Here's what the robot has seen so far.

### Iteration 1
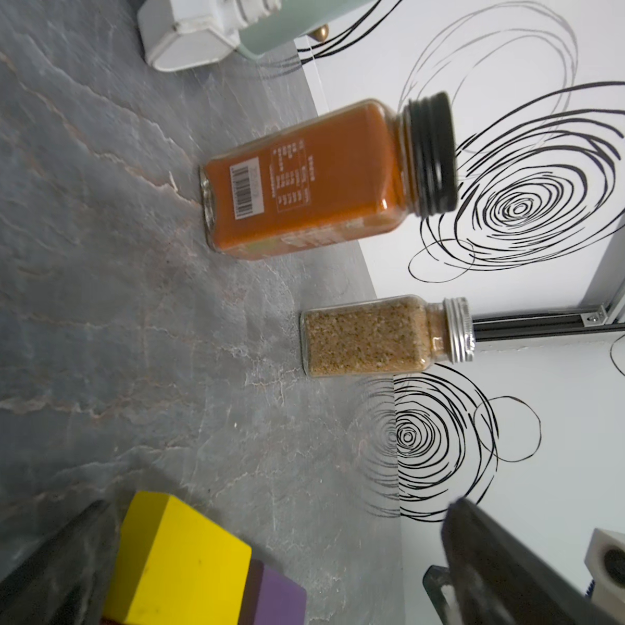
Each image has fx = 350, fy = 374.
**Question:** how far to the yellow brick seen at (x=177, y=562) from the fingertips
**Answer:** Distance is 3.9 cm.


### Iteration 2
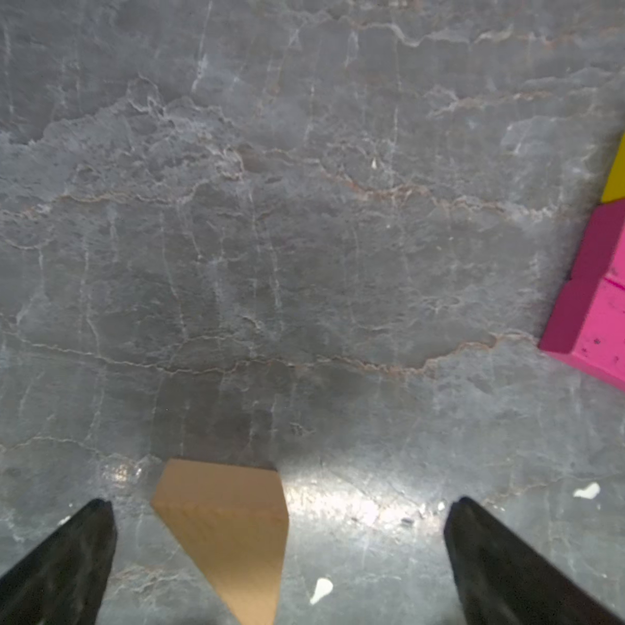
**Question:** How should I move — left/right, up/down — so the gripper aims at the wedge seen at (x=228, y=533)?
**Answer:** 1.4 cm to the left and 1.0 cm down to line up with the wedge seen at (x=228, y=533).


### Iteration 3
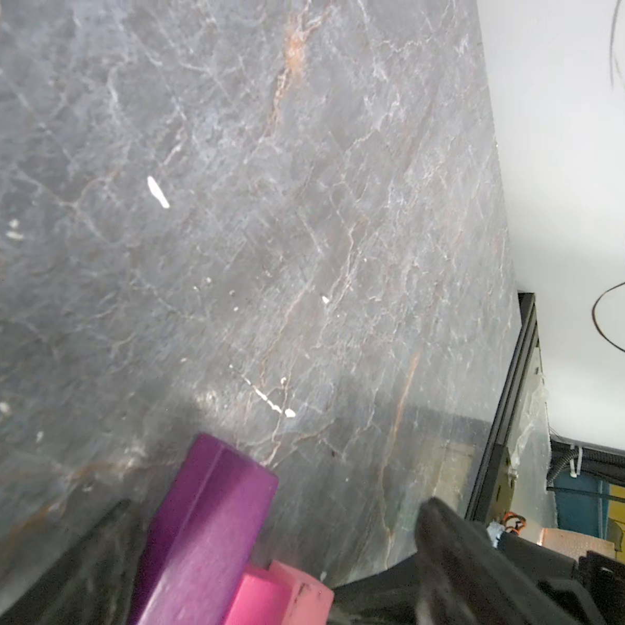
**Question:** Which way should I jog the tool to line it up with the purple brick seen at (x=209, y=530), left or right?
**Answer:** That's left.

